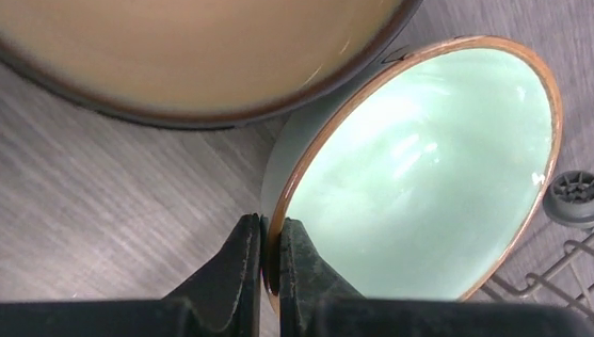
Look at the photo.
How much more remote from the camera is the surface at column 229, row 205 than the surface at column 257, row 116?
0.083 m
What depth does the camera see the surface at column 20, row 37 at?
0.081 m
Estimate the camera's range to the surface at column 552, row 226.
0.323 m
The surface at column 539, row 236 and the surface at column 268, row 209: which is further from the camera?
the surface at column 539, row 236
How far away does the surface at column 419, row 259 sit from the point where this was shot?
0.195 m
